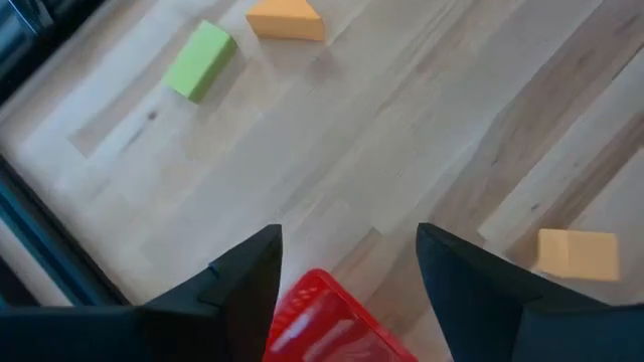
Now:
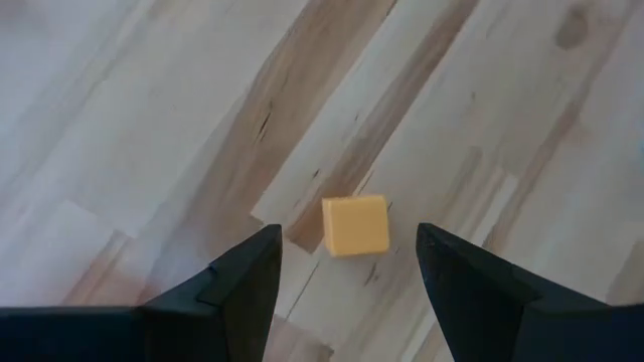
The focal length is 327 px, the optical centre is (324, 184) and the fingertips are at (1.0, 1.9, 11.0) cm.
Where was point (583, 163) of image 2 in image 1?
out of view
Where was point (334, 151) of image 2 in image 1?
[554, 190]
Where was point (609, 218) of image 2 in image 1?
out of view
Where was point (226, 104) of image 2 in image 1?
[466, 142]
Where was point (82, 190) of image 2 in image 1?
[352, 194]
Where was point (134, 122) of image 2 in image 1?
[394, 149]
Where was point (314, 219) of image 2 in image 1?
[530, 244]
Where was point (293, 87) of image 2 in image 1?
[522, 134]
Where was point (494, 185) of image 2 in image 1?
out of view
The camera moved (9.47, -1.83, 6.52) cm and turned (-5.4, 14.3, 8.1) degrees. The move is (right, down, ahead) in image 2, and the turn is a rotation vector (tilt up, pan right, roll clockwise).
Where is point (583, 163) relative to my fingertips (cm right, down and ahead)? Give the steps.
Same point in image 1: out of view, so can't triangulate
Depth ≈ 22.0 cm
Right of the camera ≈ 17.7 cm
Down from the camera ≈ -1.4 cm
Offset = (right, down, depth) − fingertips = (17.7, -1.4, 22.0) − (1.0, 1.9, 11.0) = (16.7, -3.3, 11.0) cm
Between the fingers? no
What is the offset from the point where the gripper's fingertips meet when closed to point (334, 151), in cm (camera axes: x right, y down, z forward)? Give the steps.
Same point in image 1: (554, 190)
Lens distortion: small
Corrected for the turn = (554, 190) rotated by (5.4, -14.3, -8.1) degrees = (446, 137)
Parallax in x = 446 − 334 = 112 px
Pixels from centre = 446 − 324 = 122 px
Depth = (focal length × move right − pixels from centre × move ahead) / parallax = (327 × 9.47 − 122 × 6.52) / 112 = (3096.69 − 795.44) / 112 = 2301.25 / 112 = 20.5 cm
Right of the camera = (x − centre x) × depth / focal length = (334 − 324) × 20.5 / 327 = 0.6 cm
Down from the camera = (y − centre y) × depth / focal length = (151 − 184) × 20.5 / 327 = -2.1 cm
Offset = (right, down, depth) − fingertips = (0.6, -2.1, 20.5) − (1.0, 1.9, 11.0) = (-0.4, -4.0, 9.5) cm
Between the fingers? no
